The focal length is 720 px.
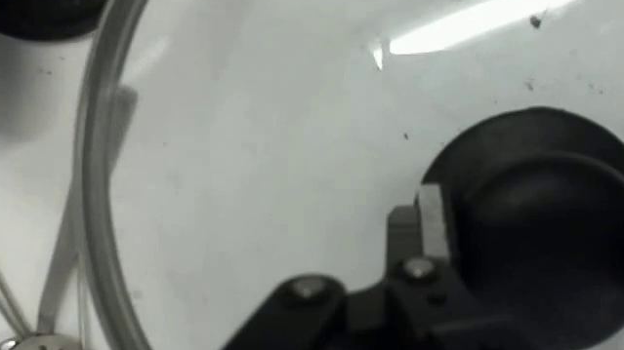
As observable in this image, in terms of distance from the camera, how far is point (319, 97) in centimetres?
27.9

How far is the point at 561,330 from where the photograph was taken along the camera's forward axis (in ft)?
0.495

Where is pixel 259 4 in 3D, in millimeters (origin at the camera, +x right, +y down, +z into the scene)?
(-19, -65, 274)

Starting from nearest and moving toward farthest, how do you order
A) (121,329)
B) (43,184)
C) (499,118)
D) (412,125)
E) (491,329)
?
(491,329) → (499,118) → (121,329) → (412,125) → (43,184)

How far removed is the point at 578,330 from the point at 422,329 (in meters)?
0.062

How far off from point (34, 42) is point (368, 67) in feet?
0.430

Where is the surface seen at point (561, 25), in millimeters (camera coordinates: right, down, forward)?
(93, -56, 257)

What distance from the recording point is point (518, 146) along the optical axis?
6.15 inches

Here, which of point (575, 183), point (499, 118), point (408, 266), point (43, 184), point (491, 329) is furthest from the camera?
point (43, 184)

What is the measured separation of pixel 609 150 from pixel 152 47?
18.2cm

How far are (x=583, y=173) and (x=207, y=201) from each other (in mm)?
178

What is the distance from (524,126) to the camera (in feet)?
0.542

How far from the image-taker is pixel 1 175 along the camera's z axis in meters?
0.313

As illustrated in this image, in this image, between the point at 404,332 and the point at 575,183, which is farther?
the point at 575,183

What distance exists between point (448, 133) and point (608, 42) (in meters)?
0.069

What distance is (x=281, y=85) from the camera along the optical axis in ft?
0.920

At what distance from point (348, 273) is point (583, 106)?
115 mm

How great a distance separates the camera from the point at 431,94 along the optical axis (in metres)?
0.271

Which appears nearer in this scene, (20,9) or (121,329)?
(121,329)

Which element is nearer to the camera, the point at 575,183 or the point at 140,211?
the point at 575,183

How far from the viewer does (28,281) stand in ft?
1.055

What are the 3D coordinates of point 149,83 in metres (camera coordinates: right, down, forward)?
(-0.061, -0.036, 0.286)

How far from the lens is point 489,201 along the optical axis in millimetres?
149
